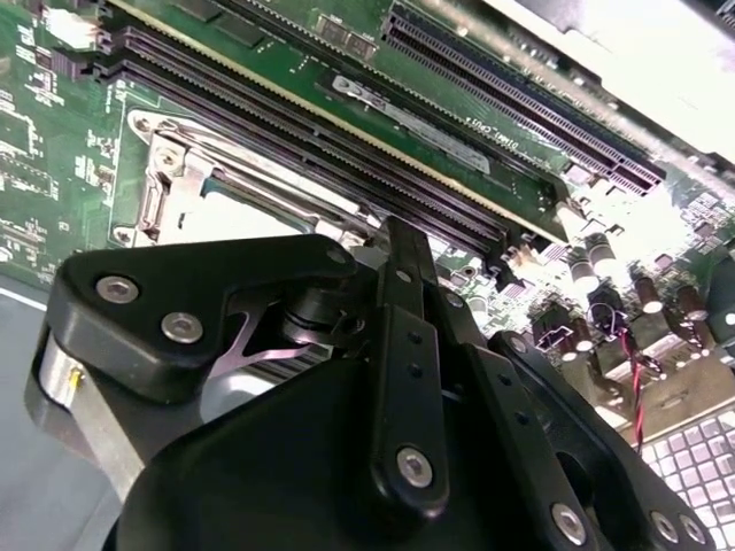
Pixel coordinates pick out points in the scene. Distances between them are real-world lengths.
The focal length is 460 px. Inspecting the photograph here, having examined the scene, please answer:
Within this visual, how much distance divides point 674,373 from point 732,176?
7.6cm

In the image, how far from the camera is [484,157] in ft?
0.42

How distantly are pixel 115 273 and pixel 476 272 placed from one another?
0.429 ft

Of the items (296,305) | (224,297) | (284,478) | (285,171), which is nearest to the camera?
(284,478)

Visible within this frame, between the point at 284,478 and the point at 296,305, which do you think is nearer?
the point at 284,478

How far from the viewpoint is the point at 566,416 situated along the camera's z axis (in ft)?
0.33

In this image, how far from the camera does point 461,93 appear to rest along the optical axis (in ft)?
0.43

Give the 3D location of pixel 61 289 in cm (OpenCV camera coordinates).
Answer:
(-4.6, 0.3, 6.9)

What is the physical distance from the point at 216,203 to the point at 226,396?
0.390 ft

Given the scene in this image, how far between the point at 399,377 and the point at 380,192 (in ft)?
0.28

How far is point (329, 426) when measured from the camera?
7.3 cm

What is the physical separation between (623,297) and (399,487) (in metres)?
0.15

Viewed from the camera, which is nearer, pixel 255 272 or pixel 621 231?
pixel 255 272

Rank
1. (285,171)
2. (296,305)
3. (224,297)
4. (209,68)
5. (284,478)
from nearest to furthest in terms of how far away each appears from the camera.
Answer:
(284,478) < (224,297) < (296,305) < (209,68) < (285,171)

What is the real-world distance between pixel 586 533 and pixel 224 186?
0.14m

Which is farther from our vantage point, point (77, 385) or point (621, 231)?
point (621, 231)

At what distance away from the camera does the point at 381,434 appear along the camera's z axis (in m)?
0.07

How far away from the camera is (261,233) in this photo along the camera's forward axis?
0.558 feet

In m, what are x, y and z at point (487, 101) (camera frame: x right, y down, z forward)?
(0.033, -0.046, 0.122)

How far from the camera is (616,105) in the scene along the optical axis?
12.6cm

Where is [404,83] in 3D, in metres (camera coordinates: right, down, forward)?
(0.011, -0.055, 0.131)

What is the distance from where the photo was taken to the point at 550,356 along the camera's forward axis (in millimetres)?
199

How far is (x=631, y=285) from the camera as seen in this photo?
16.8cm
